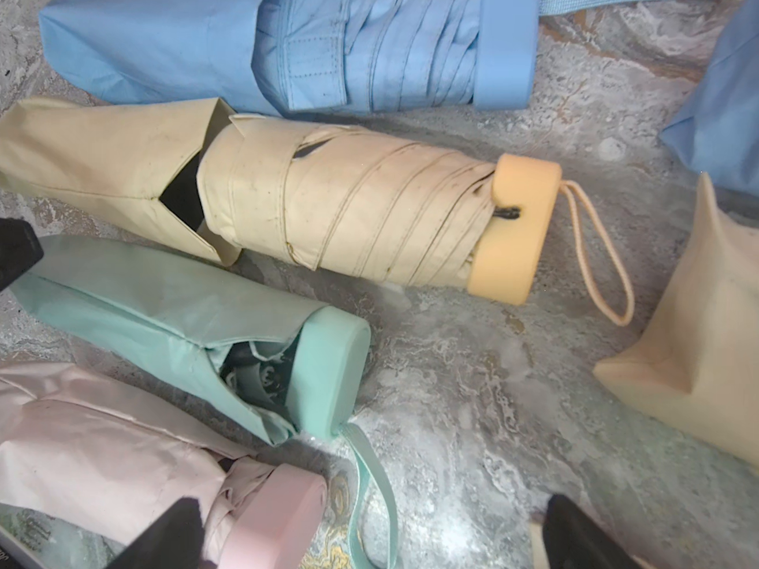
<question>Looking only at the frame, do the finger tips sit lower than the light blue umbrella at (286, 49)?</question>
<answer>yes</answer>
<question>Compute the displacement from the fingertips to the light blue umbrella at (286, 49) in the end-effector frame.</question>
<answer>1.5 in left / 4.1 in up / 5.7 in forward</answer>
